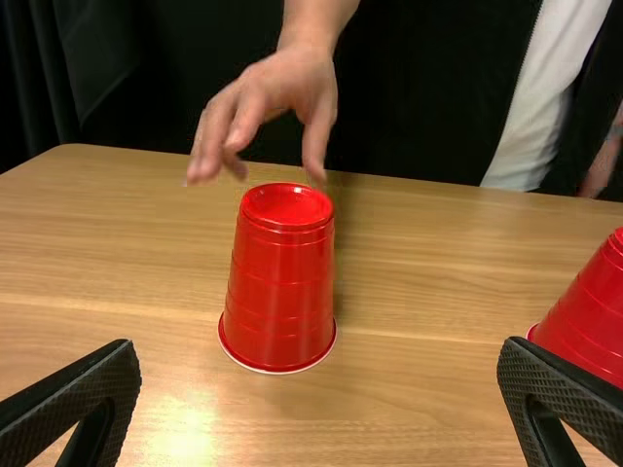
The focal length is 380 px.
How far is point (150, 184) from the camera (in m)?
0.498
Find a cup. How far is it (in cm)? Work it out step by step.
Pixel: (277, 323)
Endpoints: (276, 183), (276, 373)
Apparent size = 373 - 183 = 190 px
Physical size: about 13.3 cm
Distance from the camera = focal length * physical size / apparent size = 380 * 13.3 / 190 = 26.6 cm
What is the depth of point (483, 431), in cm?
24.6
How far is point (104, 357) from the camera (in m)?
0.073
